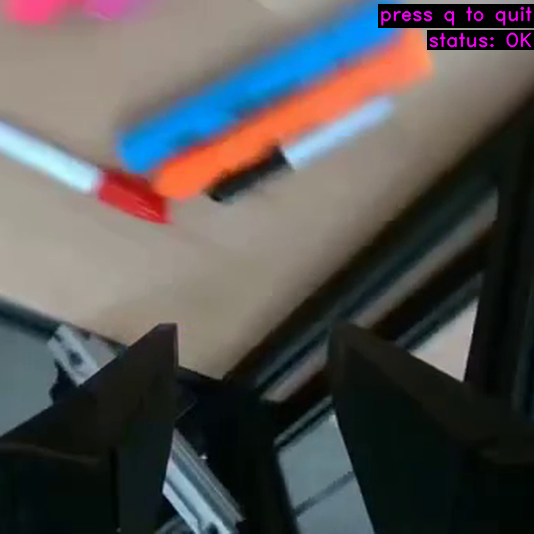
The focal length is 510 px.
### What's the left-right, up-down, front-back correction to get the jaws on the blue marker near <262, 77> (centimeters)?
right: 1.4, up: 5.1 and forward: 11.9

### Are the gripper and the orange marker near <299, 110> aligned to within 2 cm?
No.

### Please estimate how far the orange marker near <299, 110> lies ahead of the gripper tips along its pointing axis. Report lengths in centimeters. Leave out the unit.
12.0

